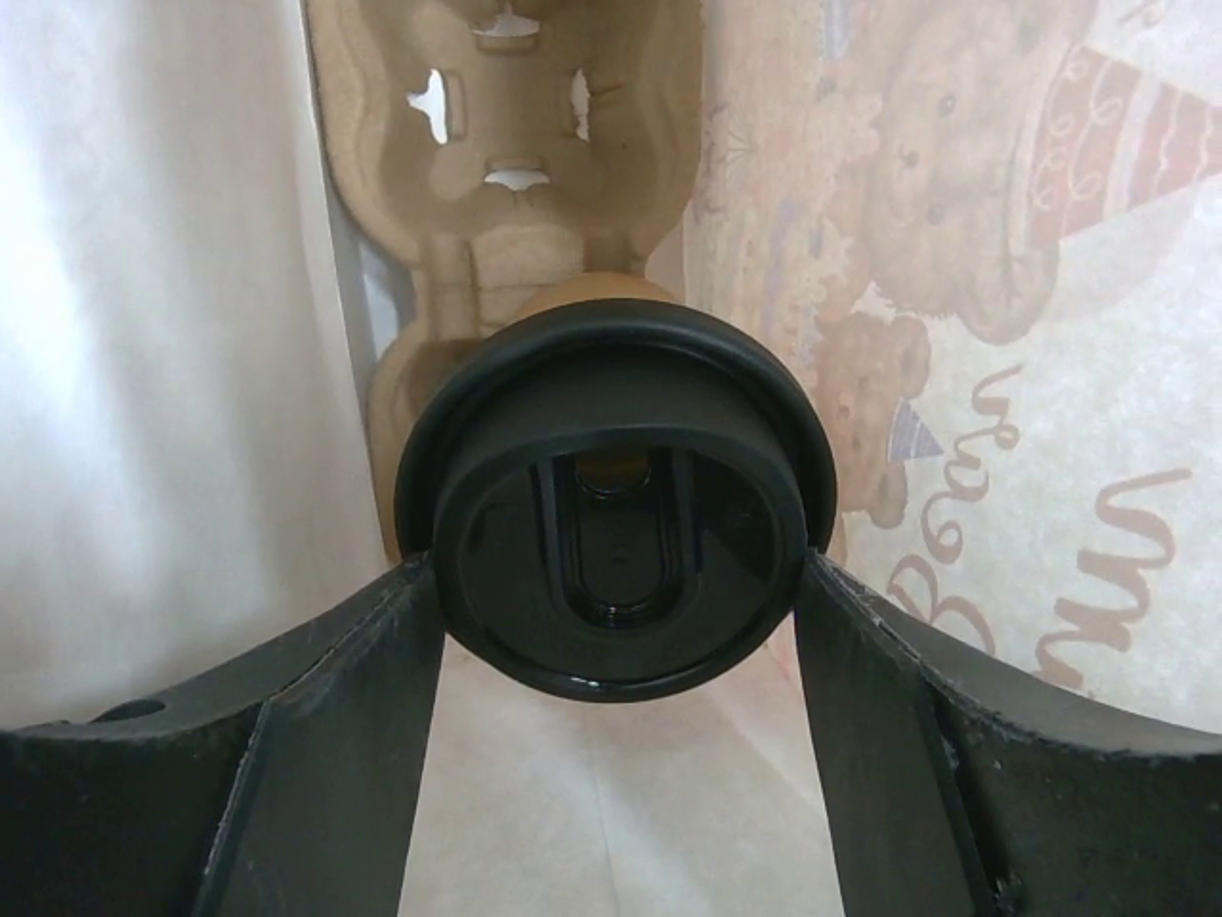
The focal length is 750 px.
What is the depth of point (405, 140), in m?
0.250
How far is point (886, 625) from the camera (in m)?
0.102
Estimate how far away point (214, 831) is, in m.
0.061
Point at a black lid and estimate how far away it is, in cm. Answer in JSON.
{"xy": [617, 482], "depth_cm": 13.9}
